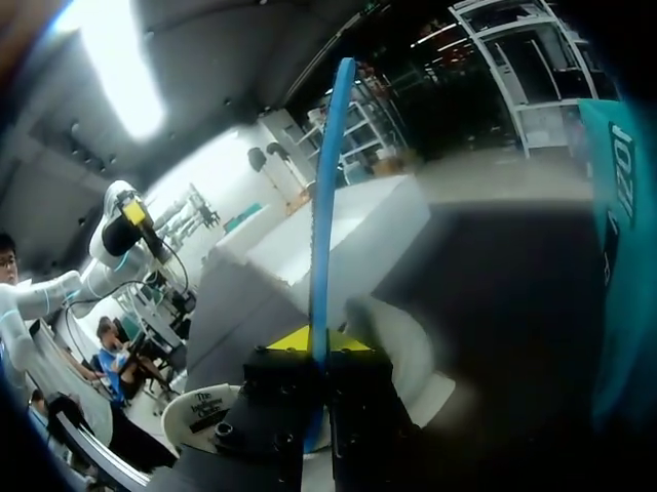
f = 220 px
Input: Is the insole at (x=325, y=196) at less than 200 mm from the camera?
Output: yep
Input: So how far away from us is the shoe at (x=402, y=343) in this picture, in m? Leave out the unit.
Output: 0.125
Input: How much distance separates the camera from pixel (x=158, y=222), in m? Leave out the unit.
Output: 1.171
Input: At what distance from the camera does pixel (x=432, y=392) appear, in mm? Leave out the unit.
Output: 136
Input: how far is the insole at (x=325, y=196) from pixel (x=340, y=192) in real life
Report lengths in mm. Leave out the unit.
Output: 484
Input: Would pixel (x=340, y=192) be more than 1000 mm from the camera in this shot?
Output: nope
